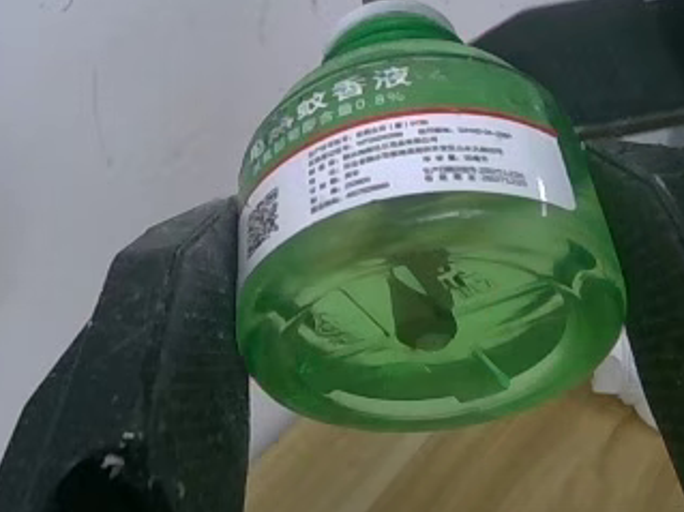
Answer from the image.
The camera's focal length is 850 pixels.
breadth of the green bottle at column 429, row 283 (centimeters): 4.6
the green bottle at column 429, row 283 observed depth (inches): 3.3
